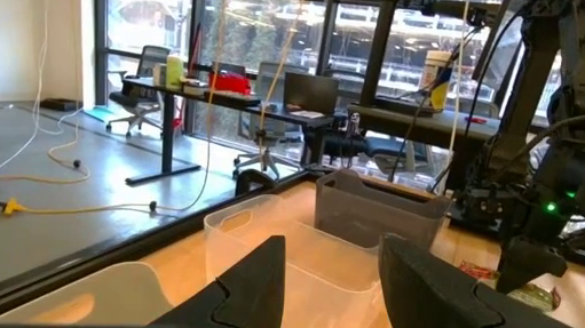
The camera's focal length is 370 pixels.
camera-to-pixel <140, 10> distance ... 149.1 in
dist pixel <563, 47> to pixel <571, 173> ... 8.2 in
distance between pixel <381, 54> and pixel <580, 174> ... 31.8 in
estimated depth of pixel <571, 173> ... 15.7 in
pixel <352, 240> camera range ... 21.9 in
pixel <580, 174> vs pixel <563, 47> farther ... Pixel <563, 47>
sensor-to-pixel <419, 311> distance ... 3.0 in
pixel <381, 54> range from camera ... 44.0 in
